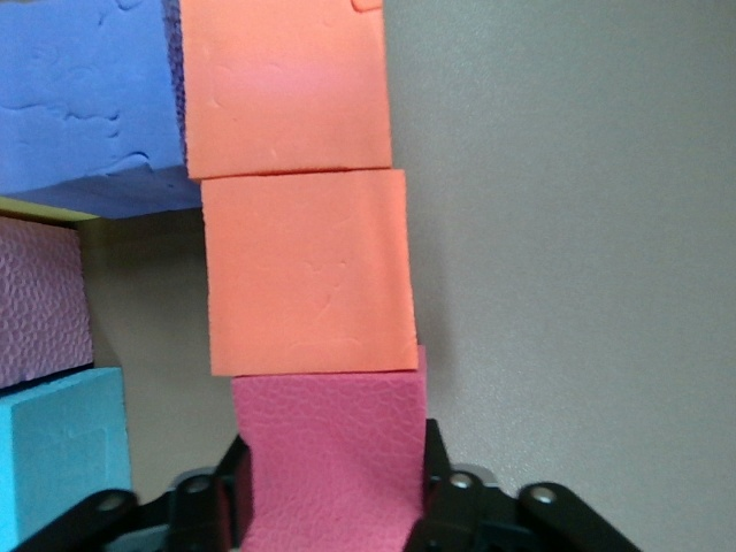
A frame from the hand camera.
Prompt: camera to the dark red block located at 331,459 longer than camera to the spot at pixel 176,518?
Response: yes

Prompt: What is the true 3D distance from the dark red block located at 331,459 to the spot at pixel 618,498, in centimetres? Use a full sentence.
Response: The segment joining the dark red block located at 331,459 and the spot at pixel 618,498 has a length of 13.0 centimeters.

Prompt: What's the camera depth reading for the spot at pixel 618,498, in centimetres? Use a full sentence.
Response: The spot at pixel 618,498 has a depth from the camera of 18.2 centimeters.

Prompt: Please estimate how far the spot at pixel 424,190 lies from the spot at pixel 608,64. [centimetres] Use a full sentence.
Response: A straight line from the spot at pixel 424,190 to the spot at pixel 608,64 would be 9.3 centimeters long.

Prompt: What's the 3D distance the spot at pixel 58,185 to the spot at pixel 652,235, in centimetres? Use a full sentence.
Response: distance from the spot at pixel 58,185 to the spot at pixel 652,235 is roughly 22.0 centimeters

